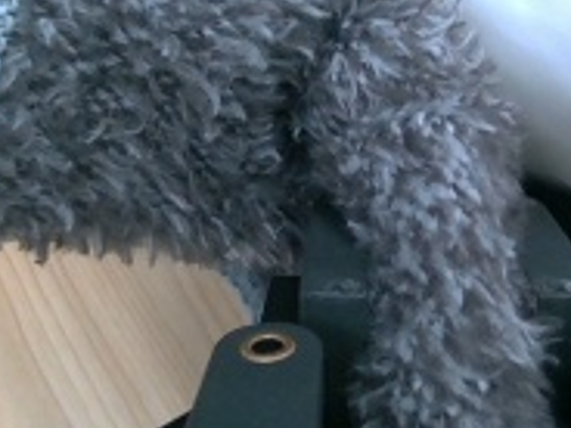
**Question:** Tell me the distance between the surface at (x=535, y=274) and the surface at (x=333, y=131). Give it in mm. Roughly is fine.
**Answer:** 32

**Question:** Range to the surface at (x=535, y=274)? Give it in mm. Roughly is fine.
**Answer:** 79

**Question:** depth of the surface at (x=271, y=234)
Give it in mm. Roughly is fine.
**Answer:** 105

